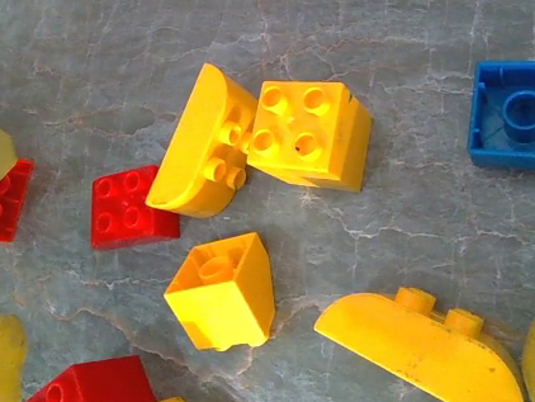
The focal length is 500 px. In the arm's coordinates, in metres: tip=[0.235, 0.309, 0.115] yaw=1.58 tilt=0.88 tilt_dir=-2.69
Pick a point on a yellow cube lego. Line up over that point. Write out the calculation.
Yellow cube lego: at (222, 289)
Spot straight below the gripper: (377, 331)
Offset right in the picture: about -0.056 m
Offset up in the picture: about 0.014 m
Picture right, in the arm's axes = (cos(yaw), sin(yaw)) = (cos(1.58), sin(1.58)) = (-0.009, 1.000)
Picture up, in the arm's axes = (-sin(yaw), cos(yaw)) = (-1.000, -0.009)
Move = offset right * picture right + offset up * picture up = -0.056 * (-0.009, 1.000) + 0.014 * (-1.000, -0.009) = (-0.013, -0.056) m
Target = tip + move = (0.235, 0.309) + (-0.013, -0.056) = (0.222, 0.253) m
Length of the move = sqrt((-0.013)^2 + (-0.056)^2) = 0.057 m
Lined up before moving (within 0.02 m)? 0.057 >= 0.02, so no
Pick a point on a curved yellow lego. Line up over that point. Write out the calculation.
Curved yellow lego: at (421, 362)
Spot straight below the gripper: (377, 331)
Offset right in the picture: about 0.013 m
Offset up in the picture: about -0.009 m
Picture right, in the arm's axes = (cos(yaw), sin(yaw)) = (cos(1.58), sin(1.58)) = (-0.009, 1.000)
Picture up, in the arm's axes = (-sin(yaw), cos(yaw)) = (-1.000, -0.009)
Move = offset right * picture right + offset up * picture up = 0.013 * (-0.009, 1.000) + (-0.009) * (-1.000, -0.009) = (0.009, 0.013) m
Target = tip + move = (0.235, 0.309) + (0.009, 0.013) = (0.244, 0.322) m
Length of the move = sqrt(0.009^2 + 0.013^2) = 0.016 m
Lined up before moving (within 0.02 m)? 0.016 < 0.02, so yes
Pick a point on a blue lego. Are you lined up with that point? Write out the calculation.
Blue lego: at (528, 114)
Spot straight below the gripper: (377, 331)
Offset right in the picture: about 0.051 m
Offset up in the picture: about 0.067 m
Picture right, in the arm's axes = (cos(yaw), sin(yaw)) = (cos(1.58), sin(1.58)) = (-0.009, 1.000)
Picture up, in the arm's axes = (-sin(yaw), cos(yaw)) = (-1.000, -0.009)
Move = offset right * picture right + offset up * picture up = 0.051 * (-0.009, 1.000) + 0.067 * (-1.000, -0.009) = (-0.067, 0.050) m
Target = tip + move = (0.235, 0.309) + (-0.067, 0.050) = (0.168, 0.359) m
Length of the move = sqrt((-0.067)^2 + 0.050^2) = 0.084 m
Lined up (within 0.02 m)? 0.084 >= 0.02, so no
